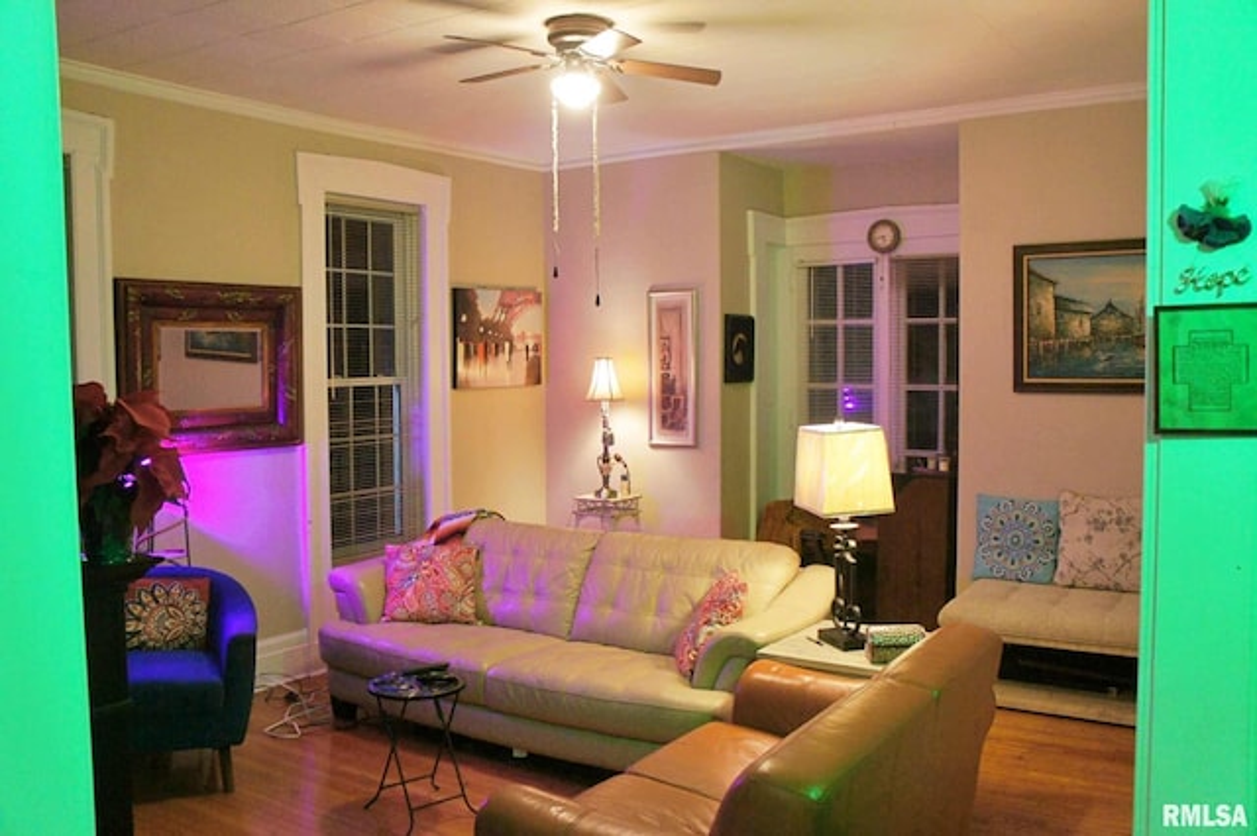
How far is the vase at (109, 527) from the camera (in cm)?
297.3
